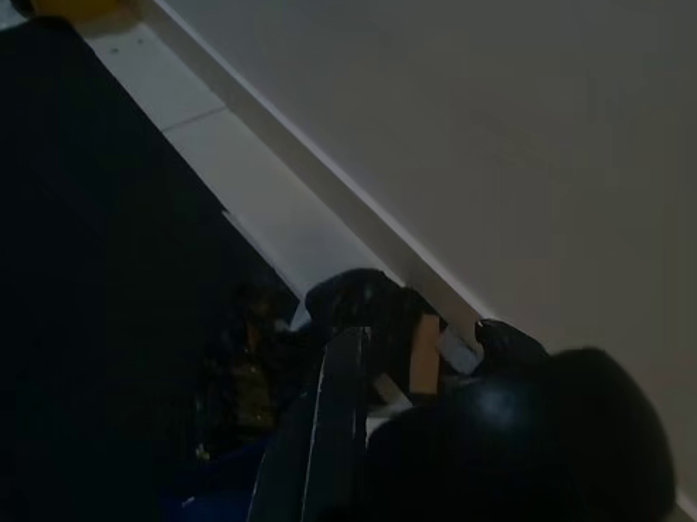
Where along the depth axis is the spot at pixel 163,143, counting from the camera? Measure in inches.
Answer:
40.0 in or so.
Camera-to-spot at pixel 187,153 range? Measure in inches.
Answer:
Close to 40.1 in.
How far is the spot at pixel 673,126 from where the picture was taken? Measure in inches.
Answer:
I'd say 19.1 in.
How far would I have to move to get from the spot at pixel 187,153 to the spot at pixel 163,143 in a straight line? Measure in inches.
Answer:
About 1.8 in.
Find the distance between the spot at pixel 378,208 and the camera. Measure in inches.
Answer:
Maybe 35.4 in.
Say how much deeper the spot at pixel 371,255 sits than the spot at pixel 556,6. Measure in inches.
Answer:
17.6 in farther.
